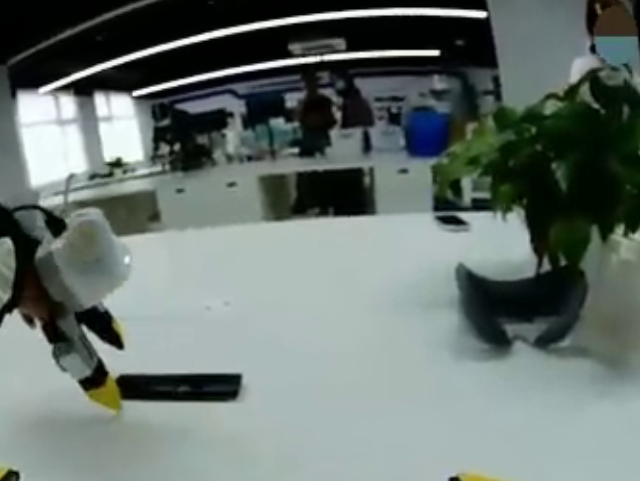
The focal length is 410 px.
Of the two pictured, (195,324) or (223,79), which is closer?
(195,324)

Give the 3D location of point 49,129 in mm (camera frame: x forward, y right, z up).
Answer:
(3519, -2790, 1280)

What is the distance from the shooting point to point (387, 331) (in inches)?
19.79

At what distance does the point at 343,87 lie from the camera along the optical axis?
350.1cm

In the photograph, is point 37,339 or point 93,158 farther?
point 93,158

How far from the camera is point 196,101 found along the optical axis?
4.26 m

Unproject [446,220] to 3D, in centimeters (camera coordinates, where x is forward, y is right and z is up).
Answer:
(101.8, 33.0, 5.6)

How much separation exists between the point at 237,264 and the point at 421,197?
1894 millimetres

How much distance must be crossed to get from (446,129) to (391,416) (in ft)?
8.52

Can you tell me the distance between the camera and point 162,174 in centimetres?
302.6

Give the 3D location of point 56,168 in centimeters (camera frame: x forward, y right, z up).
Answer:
(359.4, -271.4, 84.3)

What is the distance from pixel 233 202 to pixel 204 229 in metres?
1.49

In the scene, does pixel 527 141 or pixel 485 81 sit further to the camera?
pixel 485 81

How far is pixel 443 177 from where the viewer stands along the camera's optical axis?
568 mm

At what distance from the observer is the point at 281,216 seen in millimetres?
2785

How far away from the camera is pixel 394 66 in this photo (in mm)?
4420

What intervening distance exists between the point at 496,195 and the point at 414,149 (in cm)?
231.7

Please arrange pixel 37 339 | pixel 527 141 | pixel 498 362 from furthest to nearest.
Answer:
1. pixel 37 339
2. pixel 527 141
3. pixel 498 362

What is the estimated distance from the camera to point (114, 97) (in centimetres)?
412.2

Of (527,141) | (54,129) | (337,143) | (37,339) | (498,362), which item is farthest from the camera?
(54,129)

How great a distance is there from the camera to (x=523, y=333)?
44.8cm

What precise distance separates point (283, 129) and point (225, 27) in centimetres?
119.1

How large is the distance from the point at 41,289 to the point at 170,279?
0.48 m
